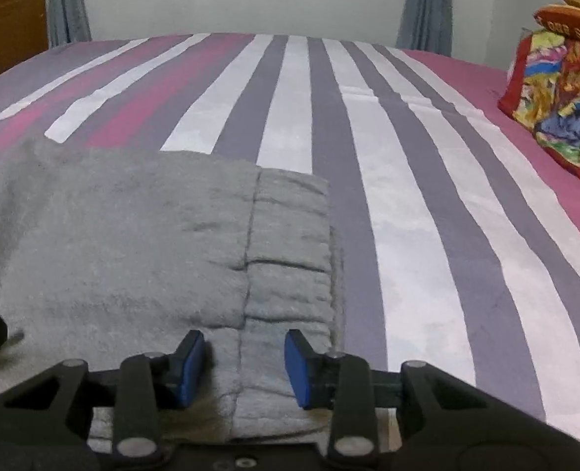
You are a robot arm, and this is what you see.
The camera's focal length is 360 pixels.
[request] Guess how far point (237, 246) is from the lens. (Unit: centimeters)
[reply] Around 18.2cm.
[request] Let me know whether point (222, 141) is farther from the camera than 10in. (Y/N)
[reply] Y.
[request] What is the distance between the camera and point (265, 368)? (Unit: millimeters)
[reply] Around 141mm.
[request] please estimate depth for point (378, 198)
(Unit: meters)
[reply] Around 0.308m.
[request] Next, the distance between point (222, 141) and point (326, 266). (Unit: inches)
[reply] Around 9.5in.
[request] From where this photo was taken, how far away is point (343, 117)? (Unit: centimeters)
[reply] Around 45.2cm.
